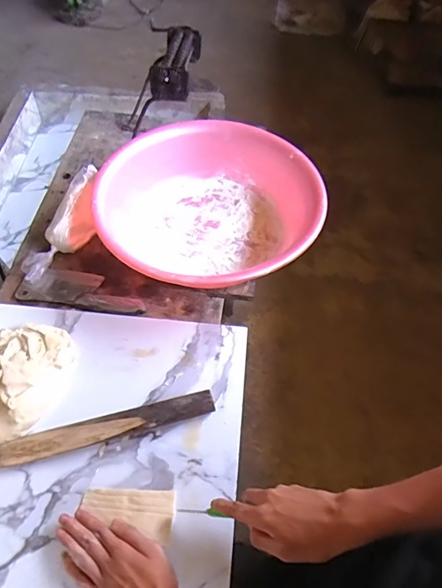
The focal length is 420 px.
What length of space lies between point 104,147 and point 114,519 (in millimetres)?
820

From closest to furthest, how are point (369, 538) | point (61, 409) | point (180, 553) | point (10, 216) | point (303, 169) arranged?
point (369, 538), point (180, 553), point (61, 409), point (303, 169), point (10, 216)

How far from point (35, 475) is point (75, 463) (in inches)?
2.20

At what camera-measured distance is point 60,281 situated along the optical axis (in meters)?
0.787

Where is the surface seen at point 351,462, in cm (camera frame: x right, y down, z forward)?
(44.4, 57.3, 143.6)

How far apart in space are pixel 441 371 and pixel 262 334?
742mm

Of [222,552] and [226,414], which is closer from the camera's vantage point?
[222,552]

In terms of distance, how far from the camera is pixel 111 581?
1.612ft

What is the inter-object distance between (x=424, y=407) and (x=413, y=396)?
0.056 m

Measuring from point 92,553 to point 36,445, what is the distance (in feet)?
0.544

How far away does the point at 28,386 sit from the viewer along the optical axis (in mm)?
609

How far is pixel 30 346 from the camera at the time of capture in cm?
65.5

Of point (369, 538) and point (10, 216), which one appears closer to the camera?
point (369, 538)

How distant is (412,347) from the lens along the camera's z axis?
1.788 metres

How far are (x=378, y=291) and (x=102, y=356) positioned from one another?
4.979 feet

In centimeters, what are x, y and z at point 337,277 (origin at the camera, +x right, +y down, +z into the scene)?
(52.6, -7.5, 191.4)

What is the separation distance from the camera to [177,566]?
523mm

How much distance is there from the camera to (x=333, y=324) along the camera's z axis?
180.3 centimetres

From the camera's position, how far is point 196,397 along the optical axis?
618 millimetres

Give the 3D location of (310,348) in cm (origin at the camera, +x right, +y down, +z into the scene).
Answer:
(36.6, 22.4, 172.9)

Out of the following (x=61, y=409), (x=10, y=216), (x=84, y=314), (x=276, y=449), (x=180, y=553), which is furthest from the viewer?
(x=10, y=216)

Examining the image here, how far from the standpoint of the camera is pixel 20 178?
218.7 cm
